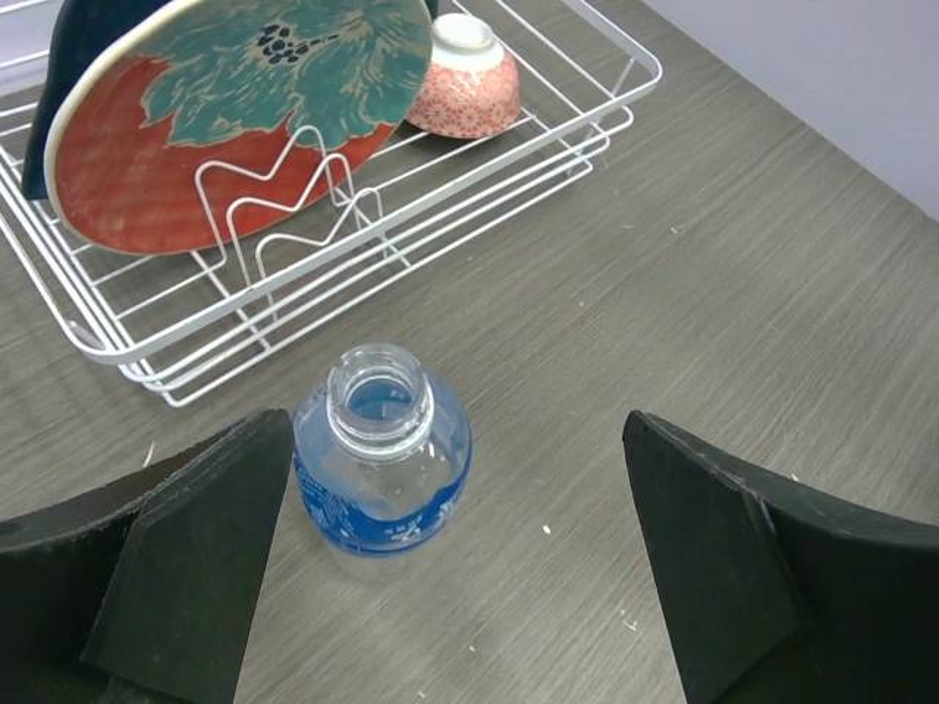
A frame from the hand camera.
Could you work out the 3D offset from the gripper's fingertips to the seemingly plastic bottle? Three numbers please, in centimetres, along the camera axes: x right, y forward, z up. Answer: -2.5, 3.8, -1.1
